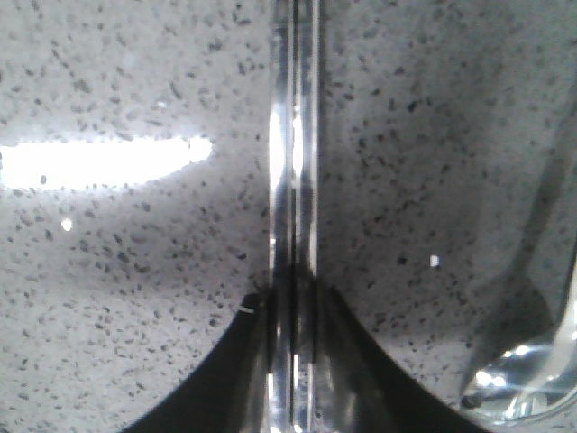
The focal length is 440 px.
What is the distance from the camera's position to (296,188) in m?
0.111

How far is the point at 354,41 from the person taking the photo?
0.100 meters

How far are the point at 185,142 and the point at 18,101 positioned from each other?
0.124 ft

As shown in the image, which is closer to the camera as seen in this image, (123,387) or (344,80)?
(344,80)

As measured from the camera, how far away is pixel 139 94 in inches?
4.02

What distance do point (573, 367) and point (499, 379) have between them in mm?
22

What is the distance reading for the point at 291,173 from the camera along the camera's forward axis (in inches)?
4.34

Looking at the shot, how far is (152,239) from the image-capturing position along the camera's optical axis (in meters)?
0.115

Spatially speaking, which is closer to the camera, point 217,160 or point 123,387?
point 217,160

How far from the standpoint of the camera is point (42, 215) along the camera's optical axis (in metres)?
0.111

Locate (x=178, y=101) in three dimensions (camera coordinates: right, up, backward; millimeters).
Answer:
(-25, 24, -103)

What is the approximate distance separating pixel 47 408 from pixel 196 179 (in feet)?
0.277

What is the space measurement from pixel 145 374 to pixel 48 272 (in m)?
0.040

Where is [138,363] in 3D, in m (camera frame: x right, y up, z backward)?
(-0.042, -0.045, -0.128)

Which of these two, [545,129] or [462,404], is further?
[462,404]

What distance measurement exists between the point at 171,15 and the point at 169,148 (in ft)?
0.096

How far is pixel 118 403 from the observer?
0.434ft

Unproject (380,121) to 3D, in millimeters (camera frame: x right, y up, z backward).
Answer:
(23, 20, -107)

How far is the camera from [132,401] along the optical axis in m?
0.132

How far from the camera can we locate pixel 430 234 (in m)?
0.118
